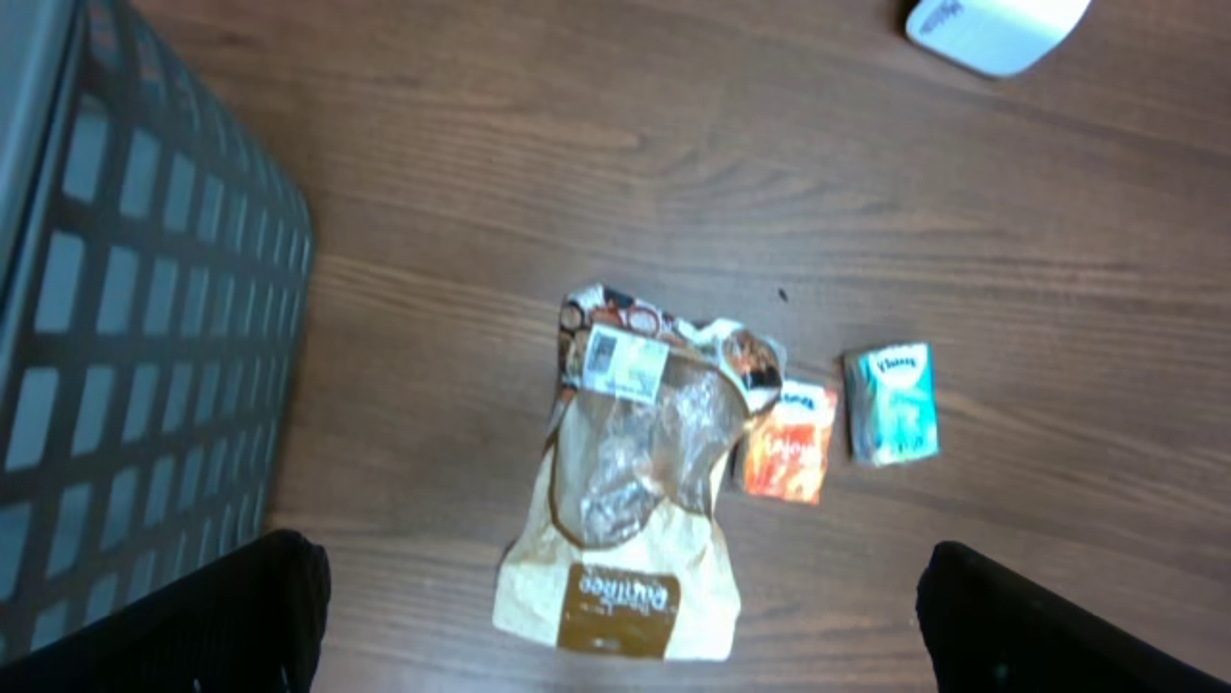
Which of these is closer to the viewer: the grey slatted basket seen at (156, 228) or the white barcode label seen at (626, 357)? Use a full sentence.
Measured from the camera, the closer of the grey slatted basket seen at (156, 228) and the white barcode label seen at (626, 357) is the grey slatted basket.
